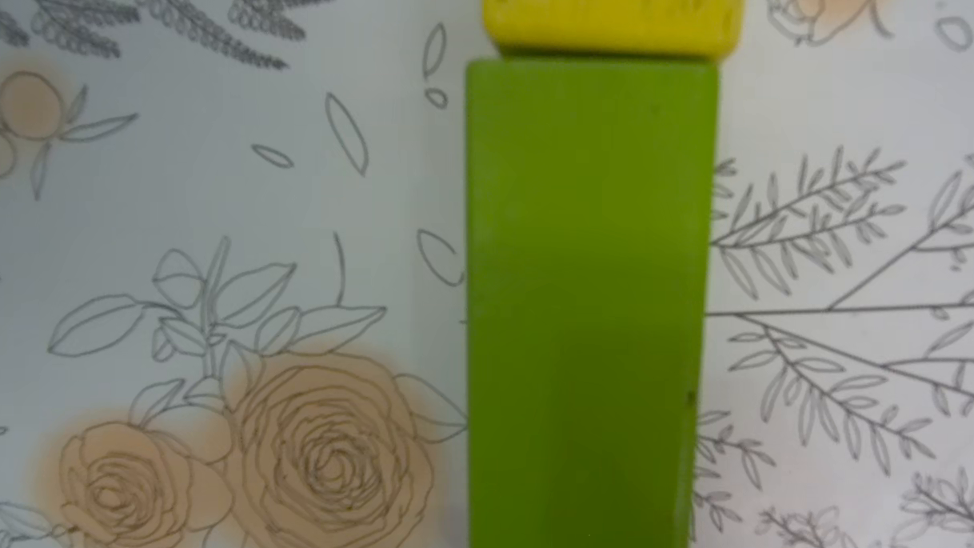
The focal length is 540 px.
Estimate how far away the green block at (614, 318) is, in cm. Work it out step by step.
Physical span ~ 2.9 cm
Opposite edges: (468, 315), (702, 320)
Apparent span = sqrt((702 - 468)**2 + (320 - 315)**2) = 234 px
Distance from the camera = focal length * physical span / apparent span = 540 * 2.9 / 234 = 6.7 cm
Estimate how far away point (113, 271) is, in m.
0.098
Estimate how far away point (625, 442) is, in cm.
6.9
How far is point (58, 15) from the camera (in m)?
0.091
